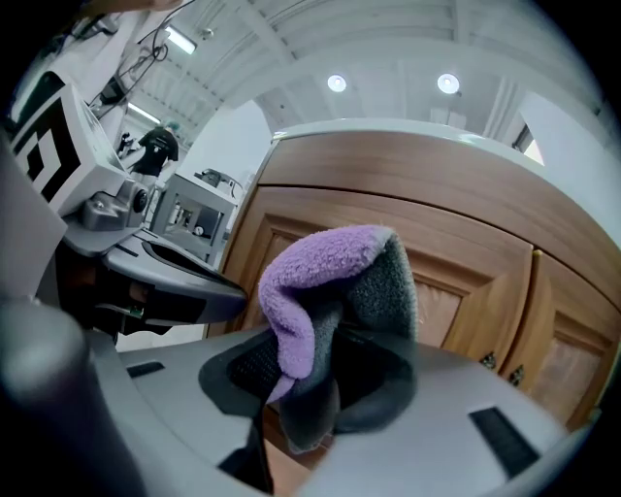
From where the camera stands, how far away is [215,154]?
232.9 centimetres

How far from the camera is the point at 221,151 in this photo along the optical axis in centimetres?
242.2

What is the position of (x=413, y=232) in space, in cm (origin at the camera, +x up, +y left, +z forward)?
(1.3, -6.8, 8.5)

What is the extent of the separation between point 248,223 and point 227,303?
9.9 centimetres

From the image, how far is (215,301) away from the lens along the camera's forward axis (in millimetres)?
86

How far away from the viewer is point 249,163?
325.3 centimetres

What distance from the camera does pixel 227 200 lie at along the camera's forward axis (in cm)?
78.3

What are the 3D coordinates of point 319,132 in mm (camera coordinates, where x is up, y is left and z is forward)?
(137, -11, 140)

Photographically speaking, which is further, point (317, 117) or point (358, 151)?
point (317, 117)

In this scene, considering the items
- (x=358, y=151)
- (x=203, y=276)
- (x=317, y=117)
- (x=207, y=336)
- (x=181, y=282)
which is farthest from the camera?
(x=317, y=117)

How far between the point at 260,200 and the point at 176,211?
2701 mm

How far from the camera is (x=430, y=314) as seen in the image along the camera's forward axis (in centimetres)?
7.5

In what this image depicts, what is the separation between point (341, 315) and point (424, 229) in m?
0.079

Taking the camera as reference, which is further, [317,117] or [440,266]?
[317,117]

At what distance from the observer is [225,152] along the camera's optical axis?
8.257ft

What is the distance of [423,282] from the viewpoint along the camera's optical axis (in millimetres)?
81

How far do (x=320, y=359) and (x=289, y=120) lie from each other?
565.3 centimetres

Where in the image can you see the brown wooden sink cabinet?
[457, 223]
